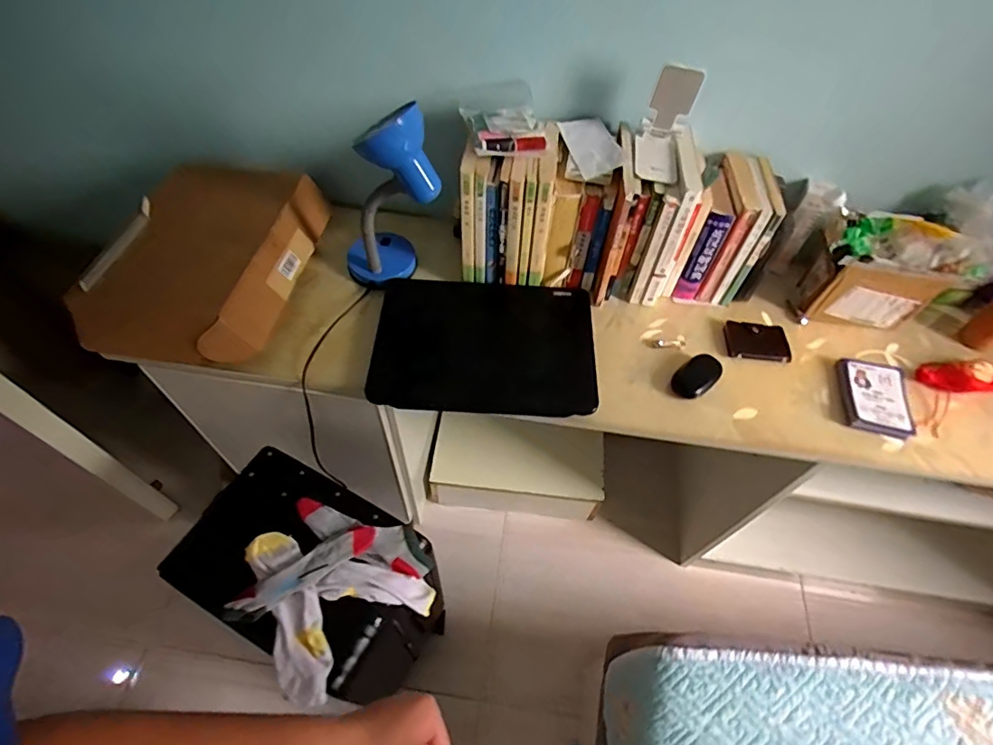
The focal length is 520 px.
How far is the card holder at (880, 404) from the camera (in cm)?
84.3
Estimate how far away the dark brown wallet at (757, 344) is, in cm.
90.2
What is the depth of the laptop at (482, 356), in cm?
86.0
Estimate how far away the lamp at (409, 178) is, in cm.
82.4
